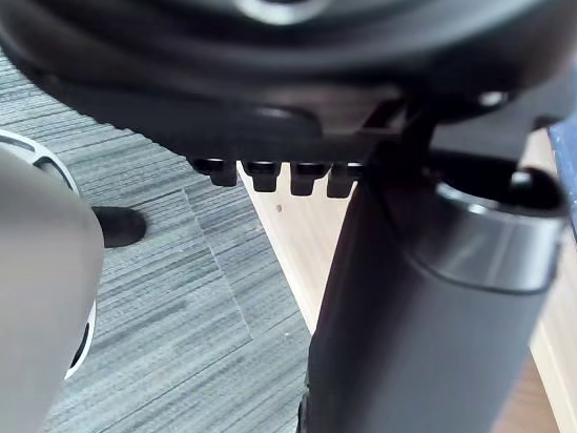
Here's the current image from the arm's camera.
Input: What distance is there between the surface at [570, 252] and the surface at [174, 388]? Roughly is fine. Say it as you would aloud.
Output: Fifty-nine centimetres.
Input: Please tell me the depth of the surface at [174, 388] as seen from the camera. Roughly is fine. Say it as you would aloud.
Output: Fifty-five centimetres.
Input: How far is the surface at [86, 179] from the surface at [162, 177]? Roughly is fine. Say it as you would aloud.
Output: Twelve centimetres.
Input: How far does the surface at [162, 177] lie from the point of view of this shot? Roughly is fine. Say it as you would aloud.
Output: Fifty-eight centimetres.
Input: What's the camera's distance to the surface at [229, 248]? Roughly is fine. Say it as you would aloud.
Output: Sixty-two centimetres.
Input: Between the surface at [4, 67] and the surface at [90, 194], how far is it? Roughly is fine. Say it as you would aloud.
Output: Twenty-four centimetres.
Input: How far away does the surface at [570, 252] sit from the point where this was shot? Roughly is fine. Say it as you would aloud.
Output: Twenty-seven centimetres.
